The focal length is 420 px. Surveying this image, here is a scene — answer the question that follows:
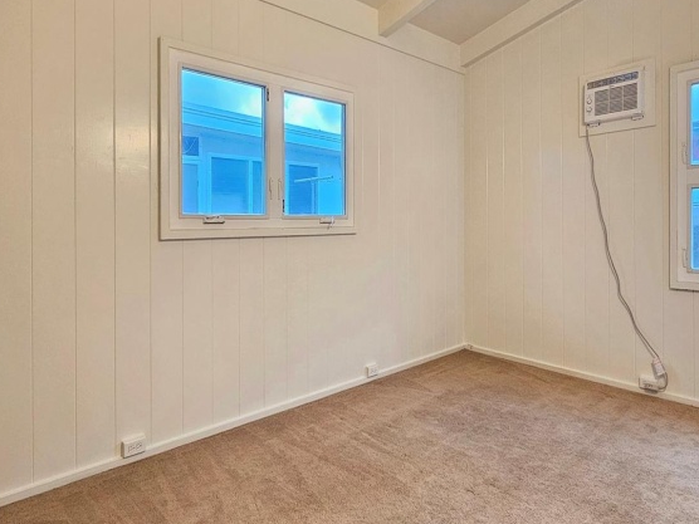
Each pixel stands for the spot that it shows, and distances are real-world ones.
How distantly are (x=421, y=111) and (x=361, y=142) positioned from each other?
2.63 ft

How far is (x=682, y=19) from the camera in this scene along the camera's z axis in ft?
8.62

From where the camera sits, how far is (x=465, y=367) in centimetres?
360

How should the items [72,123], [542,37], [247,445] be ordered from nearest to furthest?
[72,123], [247,445], [542,37]

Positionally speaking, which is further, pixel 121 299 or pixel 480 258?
pixel 480 258

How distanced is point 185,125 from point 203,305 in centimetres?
100

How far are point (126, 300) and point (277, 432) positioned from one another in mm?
1103

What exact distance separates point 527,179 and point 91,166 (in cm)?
312

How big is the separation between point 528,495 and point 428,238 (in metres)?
2.19

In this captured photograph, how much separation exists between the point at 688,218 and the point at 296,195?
101 inches

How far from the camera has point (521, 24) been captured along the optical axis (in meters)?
3.30

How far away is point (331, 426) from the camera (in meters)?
2.57

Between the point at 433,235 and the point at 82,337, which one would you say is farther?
the point at 433,235

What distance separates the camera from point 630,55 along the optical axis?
9.42 ft

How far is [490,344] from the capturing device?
3.91 metres

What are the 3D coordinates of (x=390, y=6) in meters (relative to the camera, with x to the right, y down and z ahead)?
(0.31, -1.91, 3.03)

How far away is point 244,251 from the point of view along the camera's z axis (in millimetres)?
2556

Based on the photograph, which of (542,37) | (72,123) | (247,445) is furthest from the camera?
(542,37)

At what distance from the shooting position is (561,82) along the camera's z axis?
324 centimetres

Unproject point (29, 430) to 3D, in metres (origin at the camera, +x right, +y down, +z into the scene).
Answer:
(-1.40, 0.73, 1.96)

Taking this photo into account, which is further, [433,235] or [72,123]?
[433,235]

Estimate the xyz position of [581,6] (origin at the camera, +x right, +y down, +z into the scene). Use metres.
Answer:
(1.78, -1.96, 3.08)

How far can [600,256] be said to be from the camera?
10.3 feet
